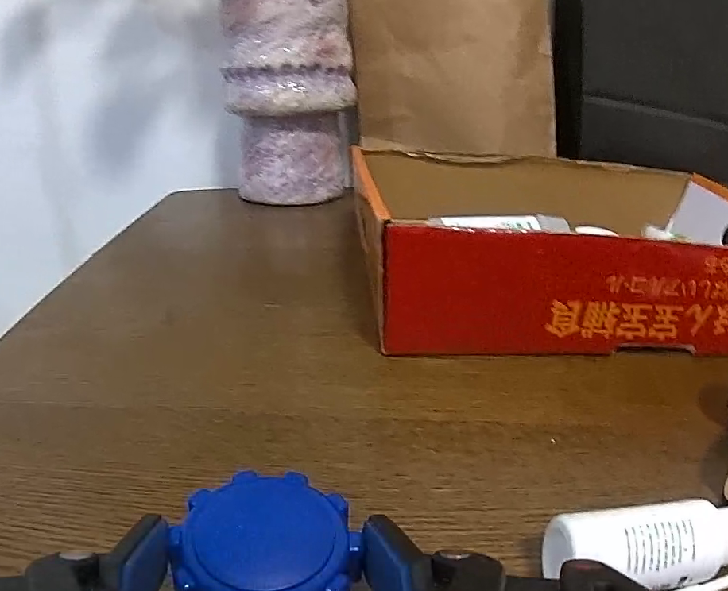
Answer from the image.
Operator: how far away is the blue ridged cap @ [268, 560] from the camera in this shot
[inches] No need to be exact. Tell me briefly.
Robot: 5 in or so.
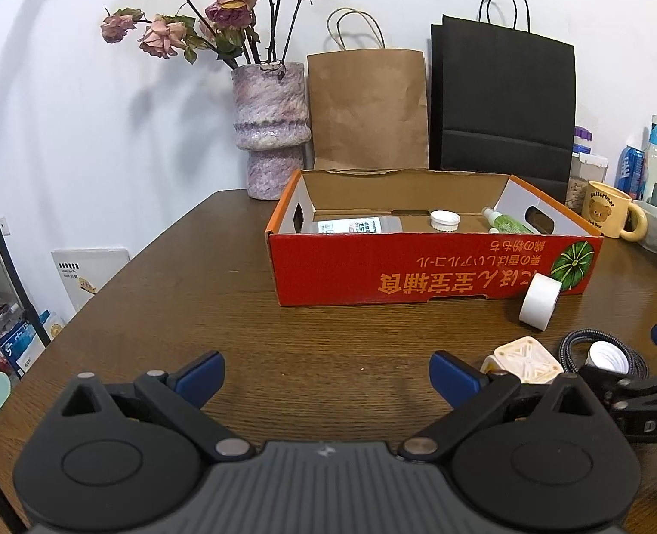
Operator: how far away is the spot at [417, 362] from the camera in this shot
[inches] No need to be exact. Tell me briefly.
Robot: 8 in or so.
